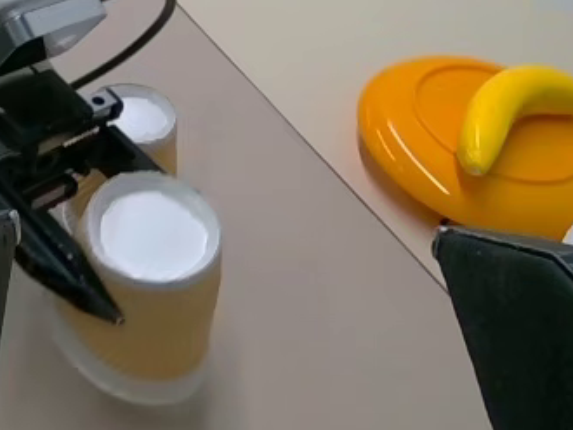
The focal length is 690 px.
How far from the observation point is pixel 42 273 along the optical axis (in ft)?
0.85

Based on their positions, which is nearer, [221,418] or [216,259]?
[216,259]

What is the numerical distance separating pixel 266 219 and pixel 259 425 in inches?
5.70

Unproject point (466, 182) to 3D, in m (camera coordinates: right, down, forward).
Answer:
(0.112, -0.021, 0.455)

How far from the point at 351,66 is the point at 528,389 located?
20.92 inches

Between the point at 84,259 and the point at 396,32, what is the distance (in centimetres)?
47.1

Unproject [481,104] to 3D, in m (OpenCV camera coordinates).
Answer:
(0.124, -0.072, 0.464)

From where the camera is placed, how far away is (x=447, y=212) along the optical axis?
1.498ft

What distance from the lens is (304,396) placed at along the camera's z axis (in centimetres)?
36.8

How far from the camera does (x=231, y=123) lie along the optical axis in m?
0.51

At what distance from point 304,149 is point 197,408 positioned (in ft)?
0.74

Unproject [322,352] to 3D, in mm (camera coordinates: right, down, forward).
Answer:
(19, 77, 390)

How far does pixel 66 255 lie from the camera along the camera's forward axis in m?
0.26

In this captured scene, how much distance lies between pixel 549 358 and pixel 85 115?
0.24 meters

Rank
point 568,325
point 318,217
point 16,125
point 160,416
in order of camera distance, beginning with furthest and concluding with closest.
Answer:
point 318,217, point 160,416, point 16,125, point 568,325

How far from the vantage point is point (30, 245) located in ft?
0.85

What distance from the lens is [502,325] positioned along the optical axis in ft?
0.30

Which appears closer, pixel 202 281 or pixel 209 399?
pixel 202 281

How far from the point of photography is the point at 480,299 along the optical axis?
95 mm

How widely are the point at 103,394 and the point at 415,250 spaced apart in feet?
0.74

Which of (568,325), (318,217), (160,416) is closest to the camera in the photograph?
(568,325)

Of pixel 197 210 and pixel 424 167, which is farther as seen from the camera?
pixel 424 167

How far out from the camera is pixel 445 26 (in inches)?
26.80
